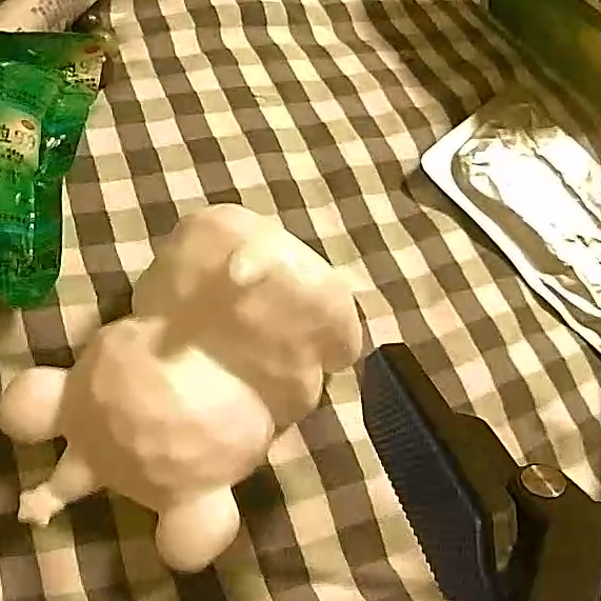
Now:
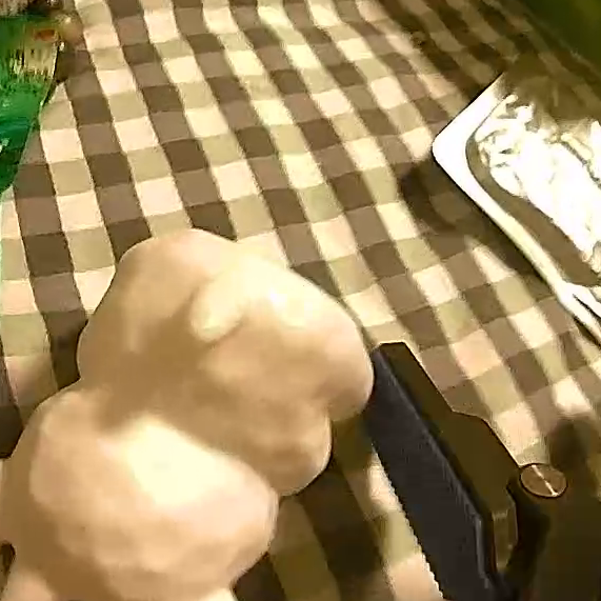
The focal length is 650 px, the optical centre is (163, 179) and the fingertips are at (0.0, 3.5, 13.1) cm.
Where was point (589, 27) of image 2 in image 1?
[558, 46]
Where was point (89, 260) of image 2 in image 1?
[127, 233]
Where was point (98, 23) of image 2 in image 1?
[131, 39]
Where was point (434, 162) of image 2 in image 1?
[421, 170]
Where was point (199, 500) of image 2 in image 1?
[218, 408]
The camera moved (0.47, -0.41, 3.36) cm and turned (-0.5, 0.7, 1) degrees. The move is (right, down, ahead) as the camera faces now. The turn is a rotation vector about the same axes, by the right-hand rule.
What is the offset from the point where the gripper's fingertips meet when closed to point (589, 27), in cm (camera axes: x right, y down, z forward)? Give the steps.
Match in image 1: (558, 46)
Lens distortion: too large to triangulate
Depth by eye ≈ 18.4 cm
Right of the camera ≈ 14.7 cm
Down from the camera ≈ -5.2 cm
Offset = (right, down, depth) - fingertips = (14.7, -5.2, 18.4) - (0.0, 3.5, 13.1) = (14.7, -8.7, 5.3) cm
Between the fingers? no
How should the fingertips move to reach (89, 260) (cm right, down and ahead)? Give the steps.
Match in image 1: (127, 233)
Lens distortion: small
With the camera's turn undone = (127, 233) rotated by (0.5, -0.7, -1) degrees = (120, 228)
Parallax in y = 228 - 260 = -32 px
Pixels from centre = 228 - 179 = 49 px
Depth = (focal length * move down - pixels from centre * move ahead) / parallax = (650 * (-0.41) - 49 * 3.36) / (-32) = (-266.5 - 164.64) / (-32) = -431.14 / (-32) = 13.5 cm
Right of the camera = (x - centre x) * depth / focal length = (89 - 163) * 13.5 / 650 = -1.5 cm
Down from the camera = (y - centre y) * depth / focal length = (260 - 179) * 13.5 / 650 = 1.7 cm
Offset = (right, down, depth) - fingertips = (-1.5, 1.7, 13.5) - (0.0, 3.5, 13.1) = (-1.5, -1.8, 0.4) cm
Between the fingers? maybe
